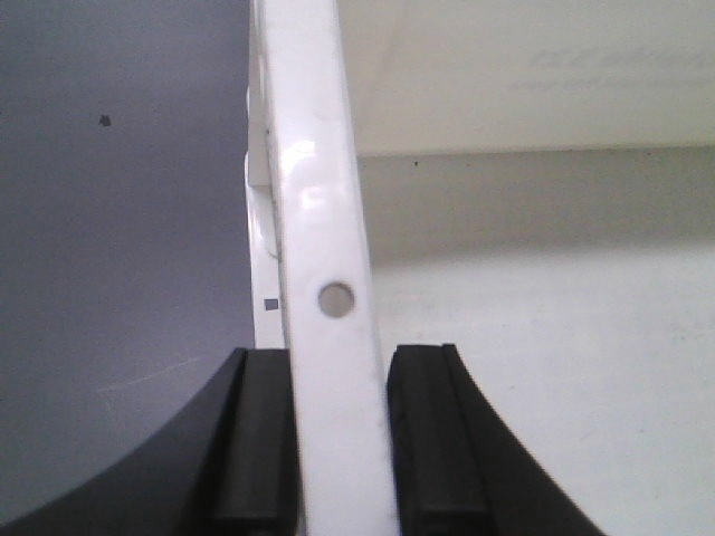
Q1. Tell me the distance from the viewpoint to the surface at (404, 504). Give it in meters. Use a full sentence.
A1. Looking through the camera, the surface at (404, 504) is about 0.078 m away.

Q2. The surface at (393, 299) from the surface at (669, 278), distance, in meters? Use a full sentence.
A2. The surface at (669, 278) lies at a distance from the surface at (393, 299) of about 0.179 m.

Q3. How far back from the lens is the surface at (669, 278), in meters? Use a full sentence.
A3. The distance between the lens and the surface at (669, 278) is 0.347 m.

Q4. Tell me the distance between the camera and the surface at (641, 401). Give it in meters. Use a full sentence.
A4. The depth at the surface at (641, 401) is 0.316 m.

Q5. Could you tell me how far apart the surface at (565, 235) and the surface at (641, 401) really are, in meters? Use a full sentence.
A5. Between the surface at (565, 235) and the surface at (641, 401), the distance is 0.105 m.

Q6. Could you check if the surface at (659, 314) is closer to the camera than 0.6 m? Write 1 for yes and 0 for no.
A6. 1

